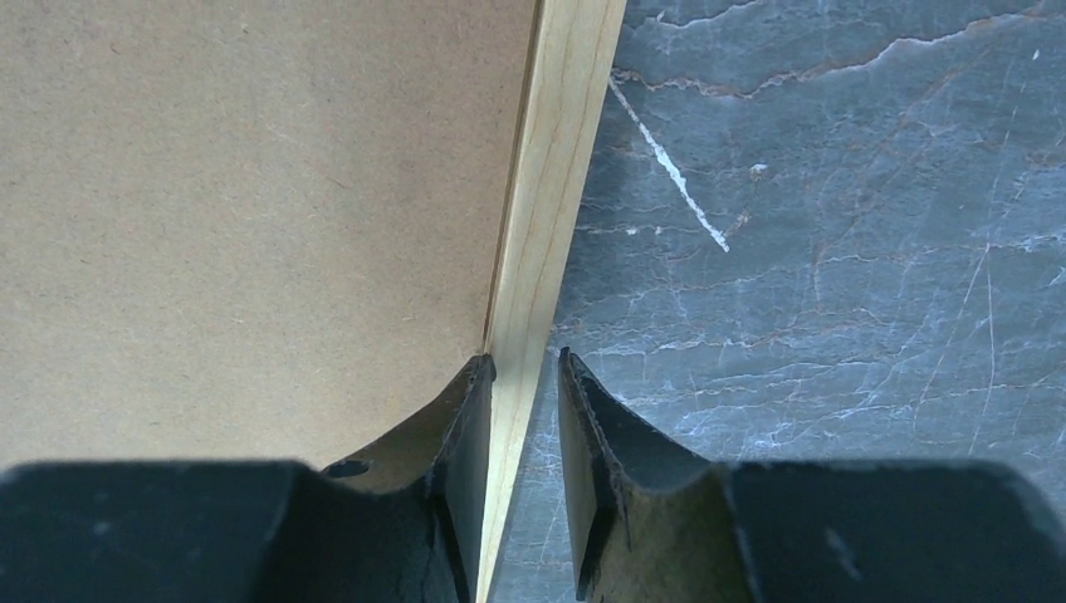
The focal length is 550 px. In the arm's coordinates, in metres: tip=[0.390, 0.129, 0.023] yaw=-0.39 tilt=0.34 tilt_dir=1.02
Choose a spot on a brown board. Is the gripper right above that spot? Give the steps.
Brown board: at (257, 145)
Going straight down, the gripper lands at: (523, 354)
Offset right in the picture: about -0.060 m
Offset up in the picture: about 0.059 m
Picture right, in the arm's axes = (cos(yaw), sin(yaw)) = (cos(-0.39), sin(-0.39)) = (0.925, -0.380)
Picture up, in the arm's axes = (-sin(yaw), cos(yaw)) = (0.380, 0.925)
Move = offset right * picture right + offset up * picture up = -0.060 * (0.925, -0.380) + 0.059 * (0.380, 0.925) = (-0.033, 0.077) m
Goal = tip + move = (0.390, 0.129) + (-0.033, 0.077) = (0.357, 0.206) m
Length of the move = sqrt((-0.033)^2 + 0.077^2) = 0.084 m
Lined up (within 0.02 m)? 0.084 >= 0.02, so no
